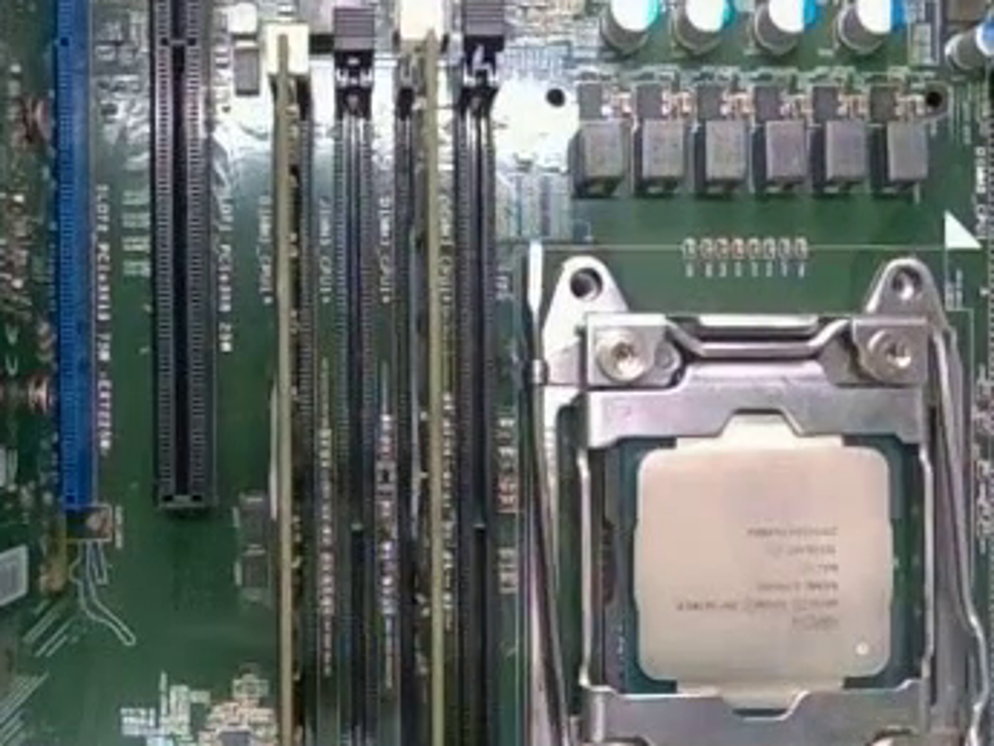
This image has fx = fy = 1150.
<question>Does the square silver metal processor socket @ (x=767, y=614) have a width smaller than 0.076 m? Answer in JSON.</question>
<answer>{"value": true}</answer>
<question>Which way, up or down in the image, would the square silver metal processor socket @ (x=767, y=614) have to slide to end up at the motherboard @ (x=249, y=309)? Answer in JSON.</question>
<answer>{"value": "up"}</answer>
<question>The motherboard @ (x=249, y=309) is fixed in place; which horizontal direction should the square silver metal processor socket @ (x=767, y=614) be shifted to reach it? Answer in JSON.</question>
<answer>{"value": "left"}</answer>
